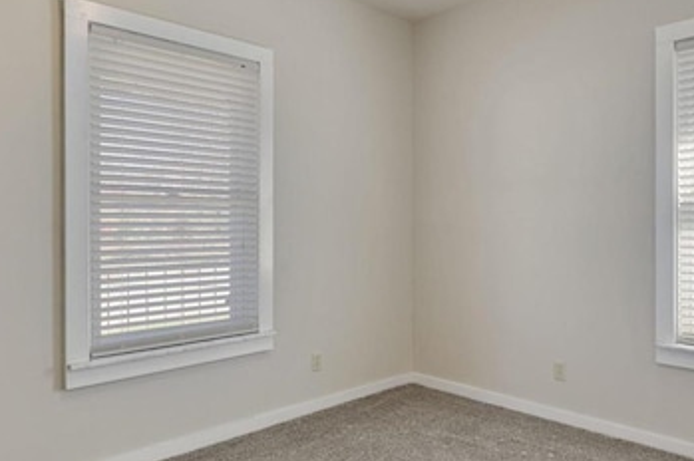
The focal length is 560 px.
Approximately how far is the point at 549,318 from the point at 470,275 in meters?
0.66

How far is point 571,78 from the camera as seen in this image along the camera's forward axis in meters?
3.15

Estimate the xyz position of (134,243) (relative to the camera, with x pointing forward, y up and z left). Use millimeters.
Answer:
(2844, -65, 1015)

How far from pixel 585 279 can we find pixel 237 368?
206 centimetres

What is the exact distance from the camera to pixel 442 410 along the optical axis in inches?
137

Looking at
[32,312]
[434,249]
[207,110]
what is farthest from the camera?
[434,249]

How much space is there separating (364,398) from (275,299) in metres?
1.00

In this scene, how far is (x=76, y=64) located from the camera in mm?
2652

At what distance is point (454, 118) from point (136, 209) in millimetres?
2156

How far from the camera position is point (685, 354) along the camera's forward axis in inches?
104

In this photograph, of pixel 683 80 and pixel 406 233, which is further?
pixel 406 233

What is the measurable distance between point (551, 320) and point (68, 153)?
8.87ft

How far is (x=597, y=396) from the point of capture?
303 centimetres

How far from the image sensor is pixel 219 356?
3.12m

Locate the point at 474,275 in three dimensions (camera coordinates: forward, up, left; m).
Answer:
(3.73, -0.31, -0.88)

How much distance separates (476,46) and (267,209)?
70.1 inches

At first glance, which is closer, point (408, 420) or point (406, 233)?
point (408, 420)

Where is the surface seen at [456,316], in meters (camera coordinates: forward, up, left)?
(3.86, -0.61, -0.79)

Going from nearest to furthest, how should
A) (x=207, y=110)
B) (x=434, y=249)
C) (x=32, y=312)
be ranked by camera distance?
1. (x=32, y=312)
2. (x=207, y=110)
3. (x=434, y=249)

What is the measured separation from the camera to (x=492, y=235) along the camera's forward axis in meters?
3.61

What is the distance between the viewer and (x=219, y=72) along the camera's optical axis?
313 cm

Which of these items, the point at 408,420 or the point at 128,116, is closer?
the point at 128,116

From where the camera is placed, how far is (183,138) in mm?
3001
